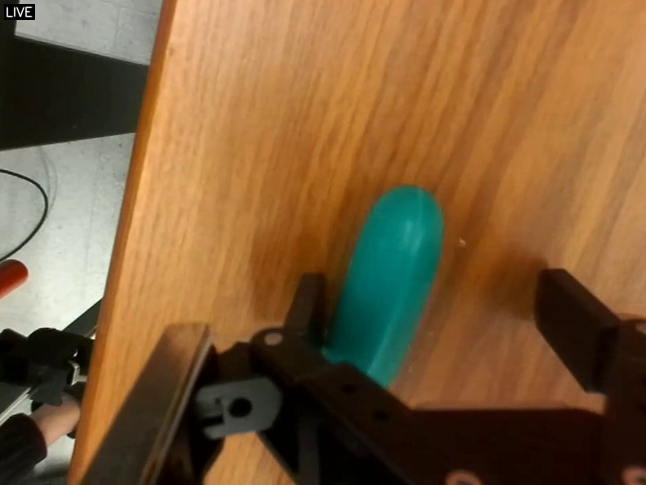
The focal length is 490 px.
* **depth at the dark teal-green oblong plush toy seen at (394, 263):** 14.2 cm
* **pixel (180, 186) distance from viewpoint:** 15.6 cm
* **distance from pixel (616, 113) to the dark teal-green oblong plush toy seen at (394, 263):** 8.4 cm
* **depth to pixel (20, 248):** 114.4 cm
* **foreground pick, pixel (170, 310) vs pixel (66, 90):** Pixel (170, 310)
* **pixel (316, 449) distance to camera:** 9.8 cm
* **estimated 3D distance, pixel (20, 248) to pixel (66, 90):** 101.2 cm
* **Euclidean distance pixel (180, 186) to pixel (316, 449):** 9.3 cm
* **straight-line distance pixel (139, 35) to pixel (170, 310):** 97.8 cm
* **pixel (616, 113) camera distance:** 14.9 cm
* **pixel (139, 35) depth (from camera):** 99.0 cm
